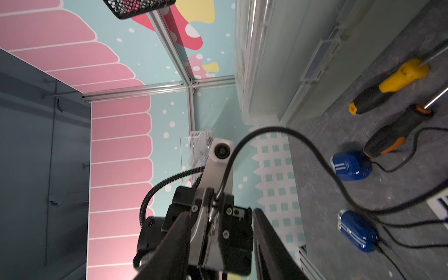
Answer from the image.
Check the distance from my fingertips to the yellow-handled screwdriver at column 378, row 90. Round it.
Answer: approx. 31 cm
